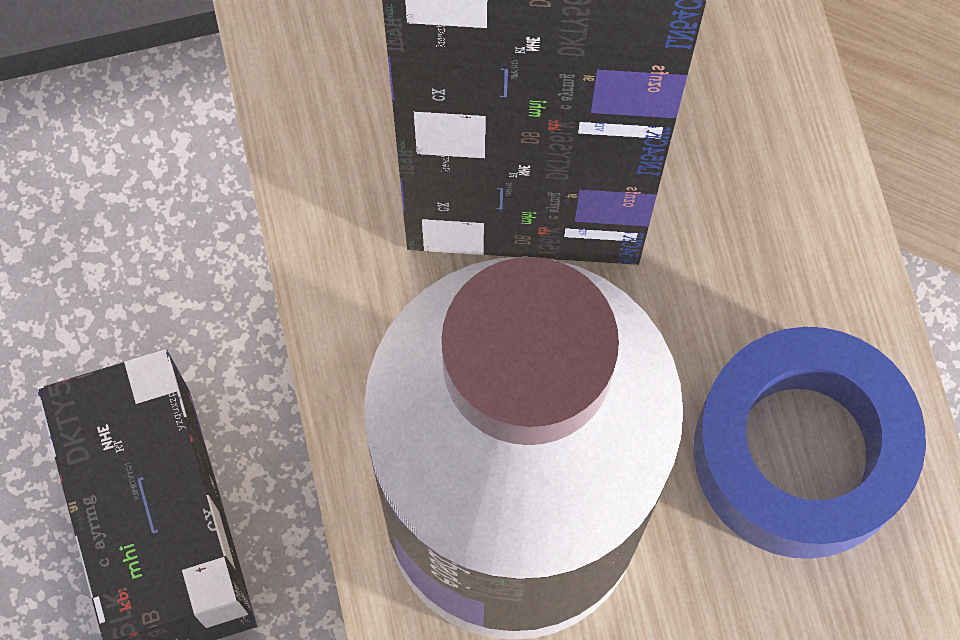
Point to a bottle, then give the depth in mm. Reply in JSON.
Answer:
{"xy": [520, 442], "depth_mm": 328}

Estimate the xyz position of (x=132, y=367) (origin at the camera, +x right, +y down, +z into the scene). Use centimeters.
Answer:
(-15.4, 2.1, 84.2)

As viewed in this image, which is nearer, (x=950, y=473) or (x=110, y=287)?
(x=950, y=473)

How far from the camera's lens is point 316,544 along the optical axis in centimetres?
89.5

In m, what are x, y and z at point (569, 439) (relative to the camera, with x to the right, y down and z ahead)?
(0.016, 0.021, 0.335)

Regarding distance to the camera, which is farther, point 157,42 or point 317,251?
point 157,42

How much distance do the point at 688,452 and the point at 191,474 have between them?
15.96 inches

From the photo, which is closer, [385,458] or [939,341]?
[385,458]

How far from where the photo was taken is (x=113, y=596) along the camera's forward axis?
0.812m

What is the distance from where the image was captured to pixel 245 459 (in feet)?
2.976

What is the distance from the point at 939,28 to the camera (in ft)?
2.411

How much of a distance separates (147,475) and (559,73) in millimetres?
496

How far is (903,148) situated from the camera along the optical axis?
0.839 m

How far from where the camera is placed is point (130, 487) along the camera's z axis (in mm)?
826

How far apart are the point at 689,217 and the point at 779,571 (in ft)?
0.303

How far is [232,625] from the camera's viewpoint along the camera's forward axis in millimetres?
859

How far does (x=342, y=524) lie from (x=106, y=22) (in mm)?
572

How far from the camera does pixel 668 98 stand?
381 mm
